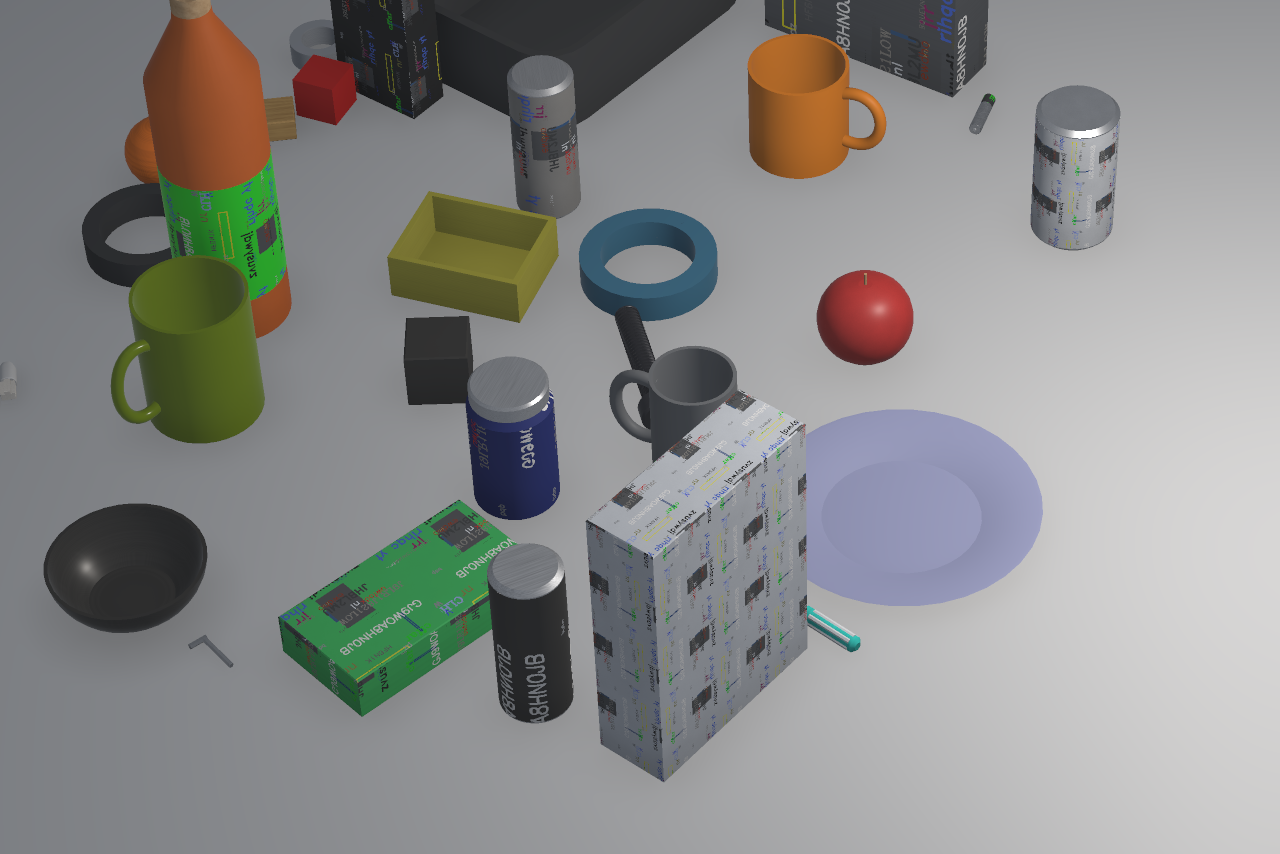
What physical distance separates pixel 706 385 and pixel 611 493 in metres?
0.108

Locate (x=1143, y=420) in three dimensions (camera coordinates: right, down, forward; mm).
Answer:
(383, -5, 2694)

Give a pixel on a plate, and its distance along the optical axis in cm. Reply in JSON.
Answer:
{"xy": [915, 507], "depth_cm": 262.9}

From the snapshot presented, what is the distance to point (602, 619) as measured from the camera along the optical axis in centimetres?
238.0

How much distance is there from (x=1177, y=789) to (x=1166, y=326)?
0.477 meters

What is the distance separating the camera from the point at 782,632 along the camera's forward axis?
2491mm

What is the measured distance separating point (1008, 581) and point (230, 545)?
0.575 m

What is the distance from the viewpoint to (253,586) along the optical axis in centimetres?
260.1

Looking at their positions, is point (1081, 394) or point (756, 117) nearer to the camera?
point (1081, 394)

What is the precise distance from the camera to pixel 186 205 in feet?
8.882

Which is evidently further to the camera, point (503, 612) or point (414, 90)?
point (414, 90)

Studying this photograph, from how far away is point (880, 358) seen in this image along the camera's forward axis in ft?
8.936

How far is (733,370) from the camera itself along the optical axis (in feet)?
8.553

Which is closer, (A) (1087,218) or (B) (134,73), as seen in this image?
(A) (1087,218)

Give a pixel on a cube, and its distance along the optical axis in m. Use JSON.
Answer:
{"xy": [324, 89], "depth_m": 2.972}

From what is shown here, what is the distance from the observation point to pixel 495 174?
293.9 centimetres

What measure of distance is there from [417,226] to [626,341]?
0.213 meters

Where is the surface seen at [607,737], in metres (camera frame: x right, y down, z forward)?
(-0.023, 0.216, 2.463)

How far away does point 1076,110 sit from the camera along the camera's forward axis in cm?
277.7
